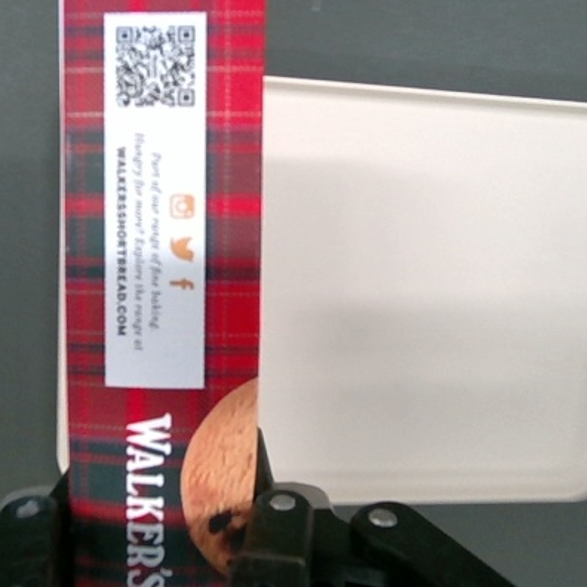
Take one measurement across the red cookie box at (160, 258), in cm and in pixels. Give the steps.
Real size: about 3.8 cm
Edge pixels: (64, 258), (258, 258)
Size in the image = 258 - 64 = 194 px
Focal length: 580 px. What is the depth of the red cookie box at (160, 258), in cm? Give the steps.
Distance from the camera = focal length * real size / size in the image = 580 * 3.8 / 194 = 11.4 cm
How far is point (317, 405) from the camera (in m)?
0.377
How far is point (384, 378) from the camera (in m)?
0.381
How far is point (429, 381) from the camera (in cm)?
38.5
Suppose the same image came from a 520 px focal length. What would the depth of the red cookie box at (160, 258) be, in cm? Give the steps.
Distance from the camera = focal length * real size / size in the image = 520 * 3.8 / 194 = 10.2 cm
